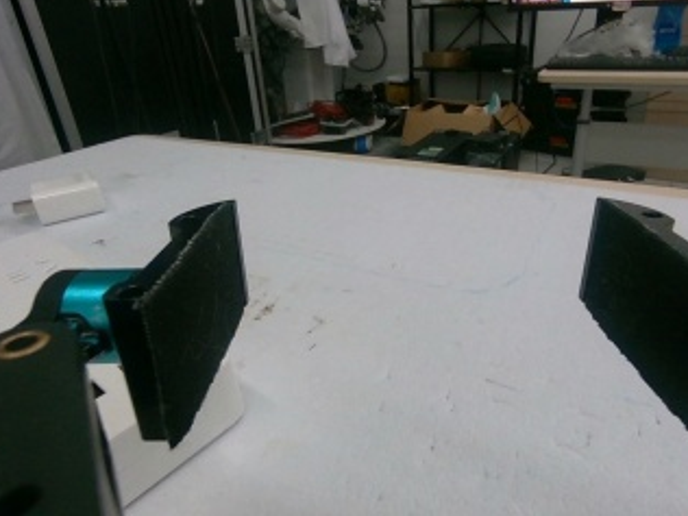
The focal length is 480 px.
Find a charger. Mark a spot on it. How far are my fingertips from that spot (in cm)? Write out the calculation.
Where the fingertips would meet: at (414, 281), depth ~ 11.2 cm
Charger: at (66, 199), depth ~ 39.3 cm
Forward = object depth - fingertip depth = 39.3 - 11.2 = 28.1 cm
Right of the fingertips ~ -26.8 cm
Down from the fingertips ~ -5.2 cm
Straight-line distance = sqrt(forward**2 + right**2 + down**2) = sqrt(28.1**2 + (-26.8)**2 + (-5.2)**2) = 39.2 cm
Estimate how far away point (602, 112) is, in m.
2.395
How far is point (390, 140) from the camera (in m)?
3.195
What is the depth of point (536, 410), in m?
0.189
